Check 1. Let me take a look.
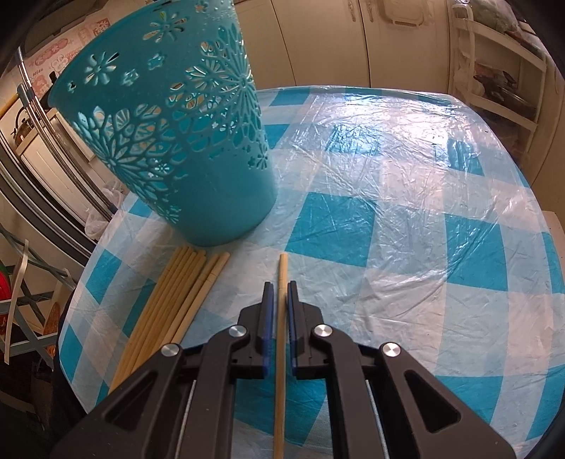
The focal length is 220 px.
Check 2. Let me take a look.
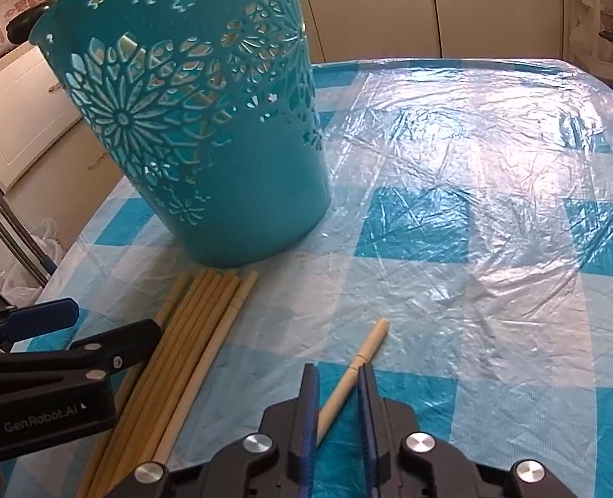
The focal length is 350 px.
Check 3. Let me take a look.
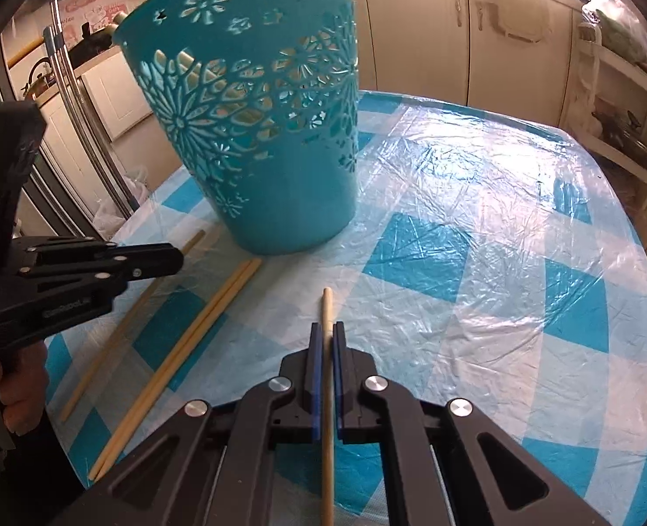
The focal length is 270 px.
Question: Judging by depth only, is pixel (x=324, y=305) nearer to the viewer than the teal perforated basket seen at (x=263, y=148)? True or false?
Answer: False.

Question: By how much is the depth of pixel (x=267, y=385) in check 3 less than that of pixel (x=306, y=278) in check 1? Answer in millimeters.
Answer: 57

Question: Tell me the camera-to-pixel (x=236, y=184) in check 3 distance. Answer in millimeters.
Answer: 123

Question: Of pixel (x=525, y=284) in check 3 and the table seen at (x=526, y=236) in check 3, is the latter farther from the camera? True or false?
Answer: True.

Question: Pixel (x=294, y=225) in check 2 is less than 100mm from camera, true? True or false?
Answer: False.

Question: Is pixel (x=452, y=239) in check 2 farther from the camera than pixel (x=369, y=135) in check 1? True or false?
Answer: False.

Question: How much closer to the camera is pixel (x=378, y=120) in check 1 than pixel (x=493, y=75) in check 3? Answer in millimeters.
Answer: 405

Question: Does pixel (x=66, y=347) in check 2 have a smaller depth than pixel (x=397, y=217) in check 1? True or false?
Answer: False.

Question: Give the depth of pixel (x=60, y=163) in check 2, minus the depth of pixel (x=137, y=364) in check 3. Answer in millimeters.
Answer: 825

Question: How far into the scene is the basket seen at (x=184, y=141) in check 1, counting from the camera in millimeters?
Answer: 89

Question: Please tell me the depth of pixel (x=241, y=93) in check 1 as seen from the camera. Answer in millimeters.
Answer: 97

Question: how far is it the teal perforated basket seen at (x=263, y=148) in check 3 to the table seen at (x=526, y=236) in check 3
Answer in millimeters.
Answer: 171

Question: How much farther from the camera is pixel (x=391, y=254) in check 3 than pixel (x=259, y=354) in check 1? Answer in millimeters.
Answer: 86

